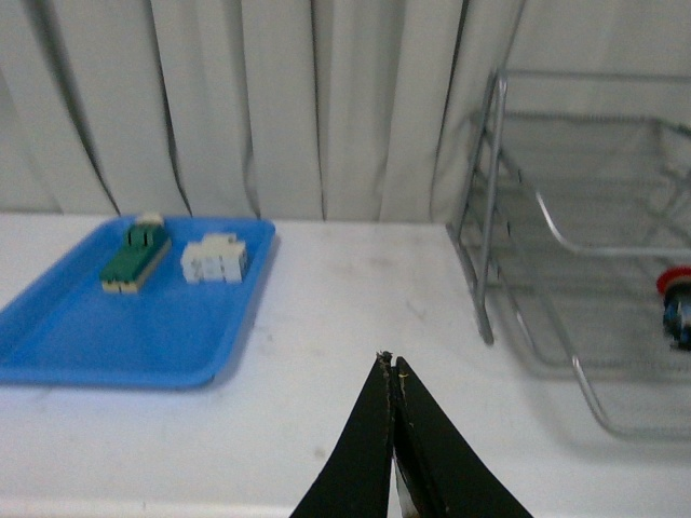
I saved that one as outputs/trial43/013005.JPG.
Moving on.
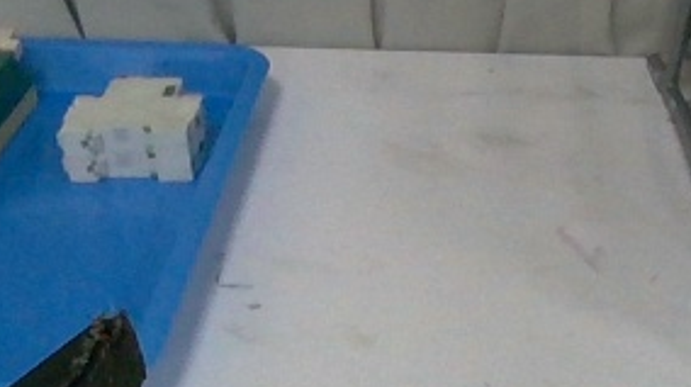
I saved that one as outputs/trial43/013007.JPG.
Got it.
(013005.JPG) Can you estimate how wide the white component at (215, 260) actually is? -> ~3.3 inches.
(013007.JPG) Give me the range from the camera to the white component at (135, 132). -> ~22.6 inches.
